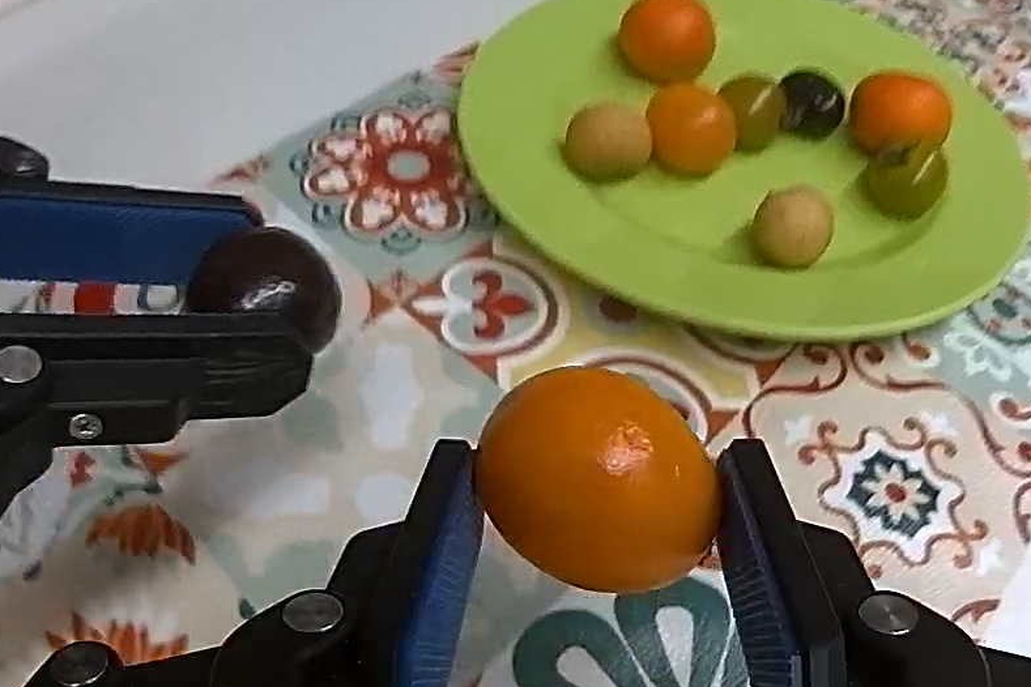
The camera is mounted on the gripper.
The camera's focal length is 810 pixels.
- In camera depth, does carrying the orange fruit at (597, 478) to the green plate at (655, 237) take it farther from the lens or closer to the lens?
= farther
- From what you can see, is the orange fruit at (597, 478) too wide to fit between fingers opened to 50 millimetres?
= nope
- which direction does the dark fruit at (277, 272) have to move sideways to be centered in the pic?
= right
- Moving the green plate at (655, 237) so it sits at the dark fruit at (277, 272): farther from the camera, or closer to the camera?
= closer
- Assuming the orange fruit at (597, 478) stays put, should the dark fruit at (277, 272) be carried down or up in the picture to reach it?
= down
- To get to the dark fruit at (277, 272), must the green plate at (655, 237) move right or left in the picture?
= left
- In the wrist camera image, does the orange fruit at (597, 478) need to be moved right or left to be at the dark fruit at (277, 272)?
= left
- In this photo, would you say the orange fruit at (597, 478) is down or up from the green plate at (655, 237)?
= down
